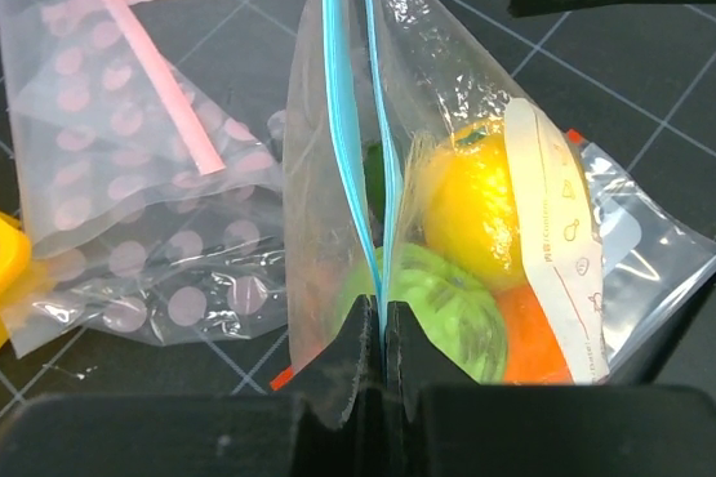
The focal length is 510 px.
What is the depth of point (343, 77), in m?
0.13
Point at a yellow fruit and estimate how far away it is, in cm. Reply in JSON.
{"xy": [468, 210], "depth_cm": 20.0}
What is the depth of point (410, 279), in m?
0.17
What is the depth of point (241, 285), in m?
0.33
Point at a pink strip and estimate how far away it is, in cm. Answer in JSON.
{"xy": [208, 161], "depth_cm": 34.2}
